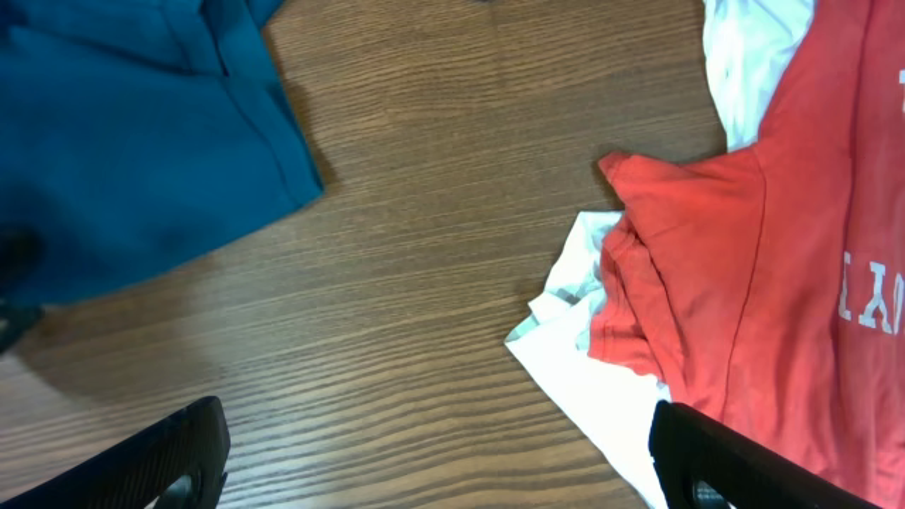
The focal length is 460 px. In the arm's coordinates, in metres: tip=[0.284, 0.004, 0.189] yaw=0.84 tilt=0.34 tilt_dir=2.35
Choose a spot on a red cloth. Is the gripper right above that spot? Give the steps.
Red cloth: at (750, 225)
Where the gripper would land: (443, 278)
Offset right in the picture ~ 0.185 m
Offset up in the picture ~ 0.035 m
Picture right, in the arm's axes = (cos(yaw), sin(yaw)) = (cos(0.84), sin(0.84)) = (0.667, 0.745)
Picture up, in the arm's axes = (-sin(yaw), cos(yaw)) = (-0.745, 0.667)
Move = offset right * picture right + offset up * picture up = 0.185 * (0.667, 0.745) + 0.035 * (-0.745, 0.667) = (0.097, 0.161) m
Target = tip + move = (0.284, 0.004) + (0.097, 0.161) = (0.381, 0.165) m
Length of the move = sqrt(0.097**2 + 0.161**2) = 0.188 m
Lined up (within 0.02 m)? 0.188 >= 0.02, so no
